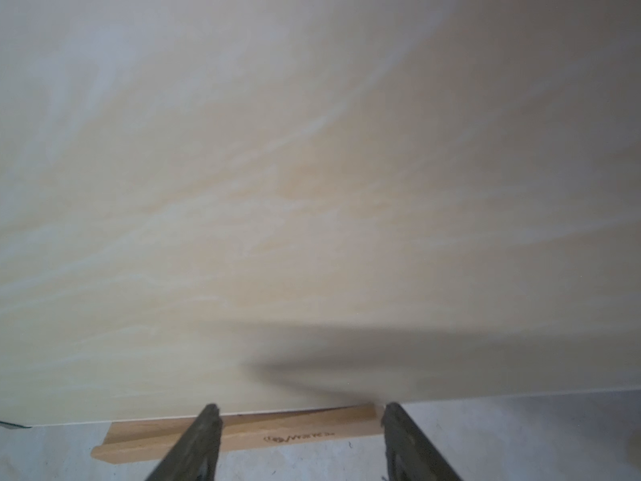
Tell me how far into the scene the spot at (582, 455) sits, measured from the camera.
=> 129 mm
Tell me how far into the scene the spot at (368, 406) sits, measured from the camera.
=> 121 mm
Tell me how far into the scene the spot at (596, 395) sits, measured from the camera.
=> 136 mm
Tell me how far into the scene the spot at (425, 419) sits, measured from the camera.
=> 154 mm
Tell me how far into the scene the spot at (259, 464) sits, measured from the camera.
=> 175 mm
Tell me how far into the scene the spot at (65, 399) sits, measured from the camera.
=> 130 mm
